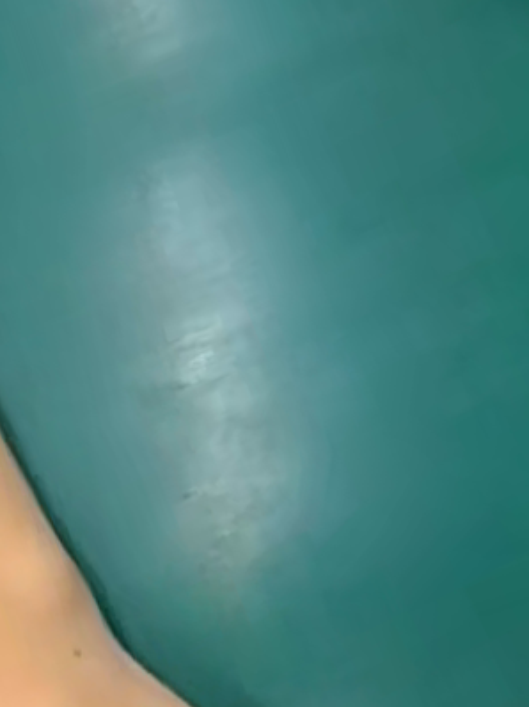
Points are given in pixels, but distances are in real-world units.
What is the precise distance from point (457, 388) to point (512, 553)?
43mm

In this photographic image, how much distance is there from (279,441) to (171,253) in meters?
0.059

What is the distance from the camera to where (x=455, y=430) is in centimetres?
27.9

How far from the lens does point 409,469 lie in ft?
0.920

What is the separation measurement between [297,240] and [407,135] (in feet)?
0.138

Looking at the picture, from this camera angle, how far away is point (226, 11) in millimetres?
307

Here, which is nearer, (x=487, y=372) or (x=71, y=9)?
(x=487, y=372)

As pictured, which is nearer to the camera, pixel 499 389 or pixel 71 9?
pixel 499 389

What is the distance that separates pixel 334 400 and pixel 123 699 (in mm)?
91

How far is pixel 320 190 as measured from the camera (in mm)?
294

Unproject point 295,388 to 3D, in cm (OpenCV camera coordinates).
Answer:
(0.8, 0.9, 28.6)

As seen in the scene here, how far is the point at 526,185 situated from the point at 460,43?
4.7 cm

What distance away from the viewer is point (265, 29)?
0.305 metres

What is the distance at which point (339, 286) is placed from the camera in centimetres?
28.8

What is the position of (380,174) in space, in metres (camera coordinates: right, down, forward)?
(0.032, -0.049, 0.292)

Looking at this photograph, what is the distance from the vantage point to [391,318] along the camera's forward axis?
28.5cm

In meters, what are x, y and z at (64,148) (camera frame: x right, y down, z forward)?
(-0.056, -0.057, 0.302)

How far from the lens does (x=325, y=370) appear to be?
0.936ft

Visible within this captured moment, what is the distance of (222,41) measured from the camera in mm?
306

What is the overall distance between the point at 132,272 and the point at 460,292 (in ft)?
0.291
